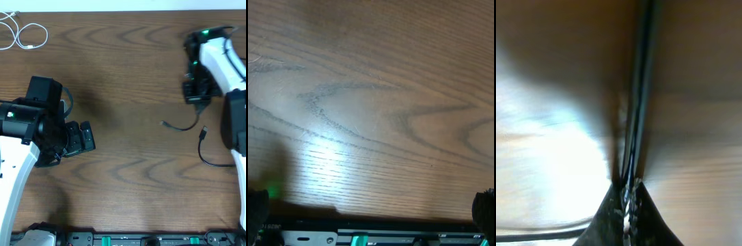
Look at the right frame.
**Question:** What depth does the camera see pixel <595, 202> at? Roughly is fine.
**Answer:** That's 11 cm.

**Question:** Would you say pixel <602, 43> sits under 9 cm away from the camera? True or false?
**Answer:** true

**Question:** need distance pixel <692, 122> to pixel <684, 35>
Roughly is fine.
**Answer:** ~3 cm

